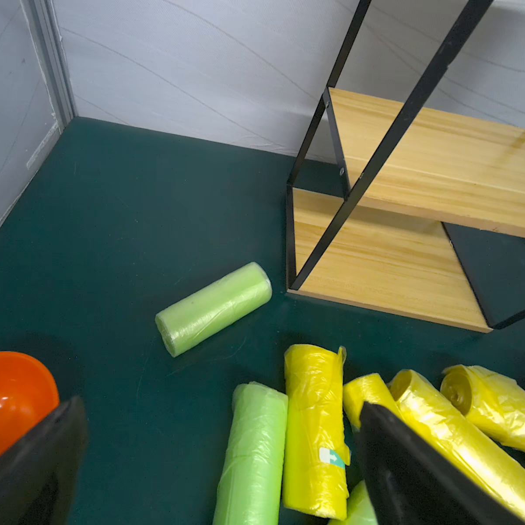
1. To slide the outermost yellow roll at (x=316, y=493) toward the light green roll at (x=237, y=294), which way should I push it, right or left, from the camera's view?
left
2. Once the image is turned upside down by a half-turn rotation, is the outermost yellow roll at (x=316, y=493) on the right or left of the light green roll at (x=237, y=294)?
left
